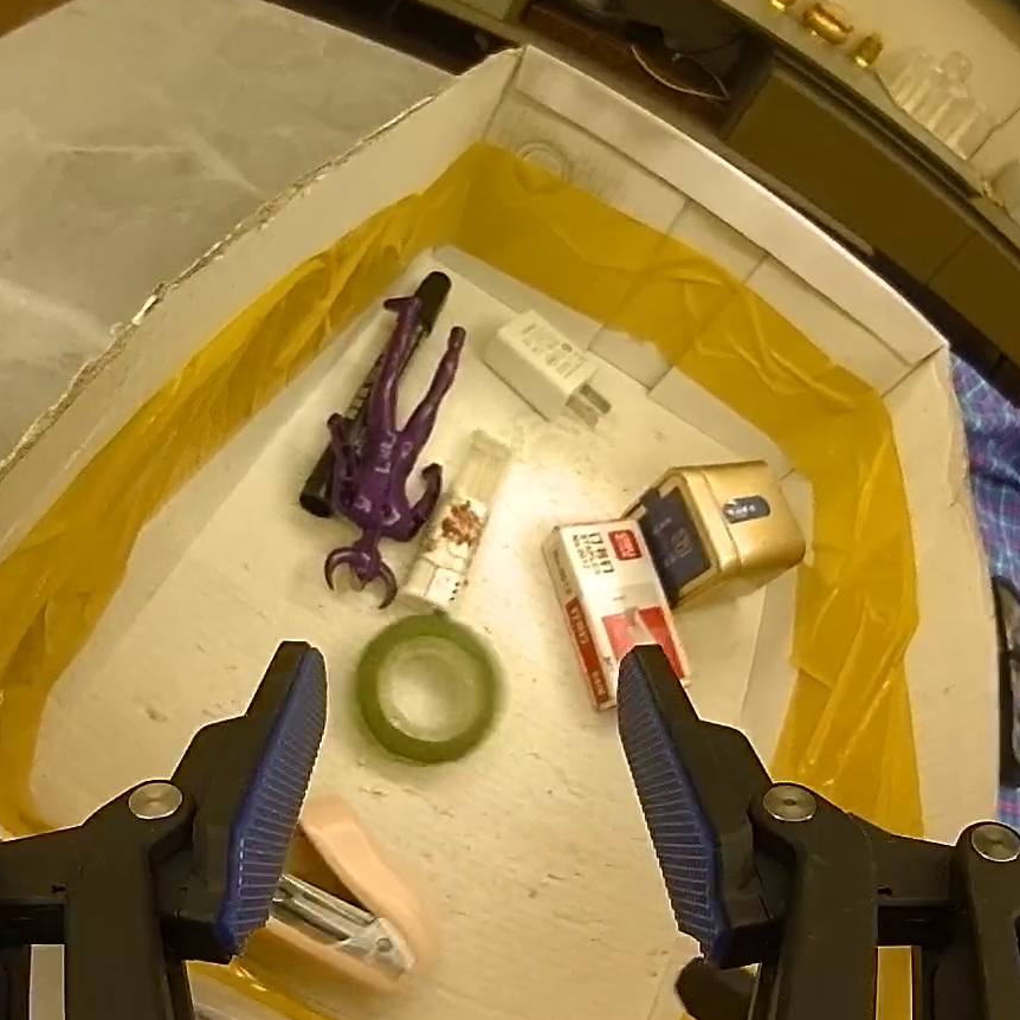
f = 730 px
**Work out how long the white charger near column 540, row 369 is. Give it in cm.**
about 6.1 centimetres

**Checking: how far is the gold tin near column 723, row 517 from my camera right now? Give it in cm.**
about 25.5 centimetres

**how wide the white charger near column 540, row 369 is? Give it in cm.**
about 3.3 centimetres

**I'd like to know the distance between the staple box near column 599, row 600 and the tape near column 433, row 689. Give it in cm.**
about 6.8 centimetres

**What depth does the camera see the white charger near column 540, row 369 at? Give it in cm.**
about 29.9 centimetres

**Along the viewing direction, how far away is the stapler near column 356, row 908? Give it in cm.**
about 17.7 centimetres

